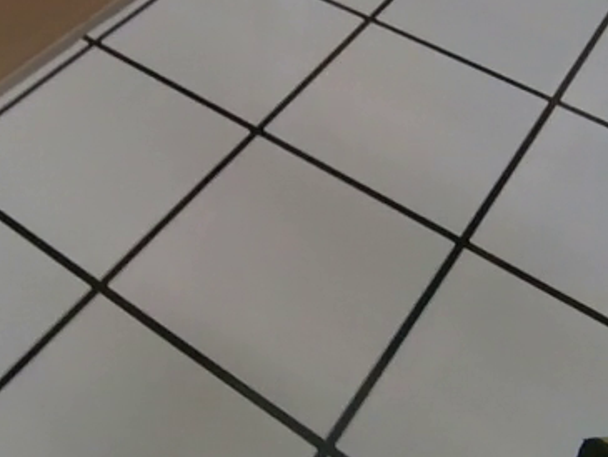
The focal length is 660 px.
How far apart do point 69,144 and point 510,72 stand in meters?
0.212

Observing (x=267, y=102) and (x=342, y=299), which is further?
(x=267, y=102)

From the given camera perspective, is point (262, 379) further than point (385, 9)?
No

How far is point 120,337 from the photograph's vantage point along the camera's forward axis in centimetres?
22.9

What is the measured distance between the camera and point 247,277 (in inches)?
9.77

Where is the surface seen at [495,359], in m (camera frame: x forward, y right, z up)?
(0.237, 0.067, -0.046)

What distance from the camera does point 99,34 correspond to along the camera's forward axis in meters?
0.324

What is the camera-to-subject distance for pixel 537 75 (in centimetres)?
32.9

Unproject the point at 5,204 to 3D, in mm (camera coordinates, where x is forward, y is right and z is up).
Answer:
(258, -122, 10)

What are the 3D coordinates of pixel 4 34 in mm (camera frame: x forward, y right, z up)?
(317, -150, 97)

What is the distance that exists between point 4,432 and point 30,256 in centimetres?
6.9

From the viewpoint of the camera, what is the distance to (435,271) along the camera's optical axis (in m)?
0.257

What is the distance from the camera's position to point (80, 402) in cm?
21.4

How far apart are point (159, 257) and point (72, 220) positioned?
4.0 cm

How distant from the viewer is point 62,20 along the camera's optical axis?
34.6 cm

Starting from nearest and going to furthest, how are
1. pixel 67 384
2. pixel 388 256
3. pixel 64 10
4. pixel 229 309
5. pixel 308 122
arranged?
1. pixel 67 384
2. pixel 229 309
3. pixel 388 256
4. pixel 308 122
5. pixel 64 10

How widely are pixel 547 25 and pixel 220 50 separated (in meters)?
0.171

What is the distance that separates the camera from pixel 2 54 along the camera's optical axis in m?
0.320

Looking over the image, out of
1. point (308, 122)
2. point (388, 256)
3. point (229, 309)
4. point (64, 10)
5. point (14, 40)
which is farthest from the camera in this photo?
point (64, 10)

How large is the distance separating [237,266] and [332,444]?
7.5 centimetres

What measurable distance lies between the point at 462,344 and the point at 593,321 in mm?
52

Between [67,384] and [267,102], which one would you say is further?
[267,102]

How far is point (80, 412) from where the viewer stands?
0.694 ft
